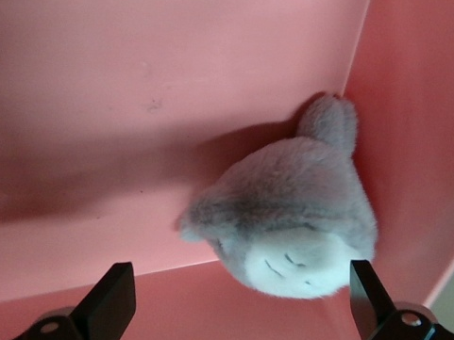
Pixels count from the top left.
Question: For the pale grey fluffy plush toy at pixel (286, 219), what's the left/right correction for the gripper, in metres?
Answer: 0.019 metres right

